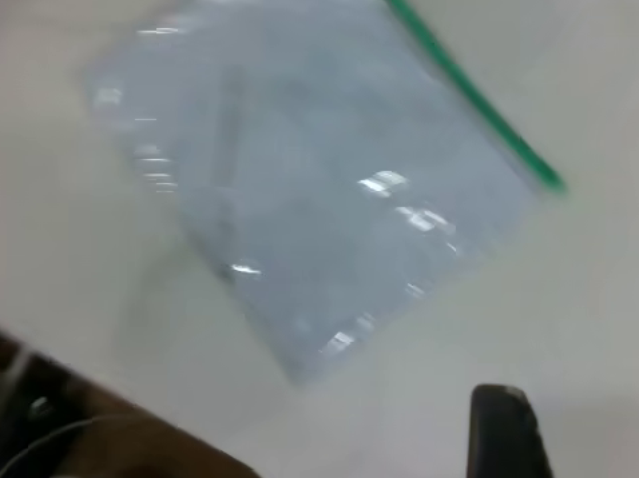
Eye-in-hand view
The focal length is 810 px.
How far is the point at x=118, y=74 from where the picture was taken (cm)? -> Maybe 63.8 centimeters.
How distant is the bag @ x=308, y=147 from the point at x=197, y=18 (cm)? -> Just about 14.0 centimeters.
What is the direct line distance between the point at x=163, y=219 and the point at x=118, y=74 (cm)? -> I'd say 12.1 centimeters.
